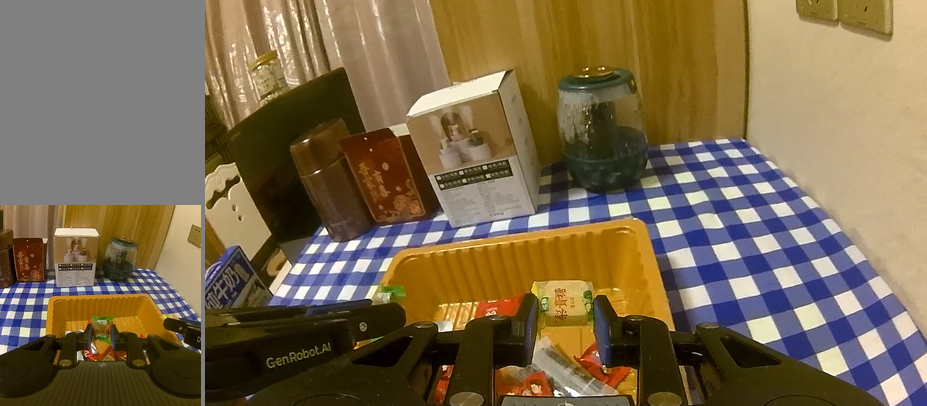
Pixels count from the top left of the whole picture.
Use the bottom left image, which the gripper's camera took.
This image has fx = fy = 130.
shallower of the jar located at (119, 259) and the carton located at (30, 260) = carton
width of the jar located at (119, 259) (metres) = 0.12
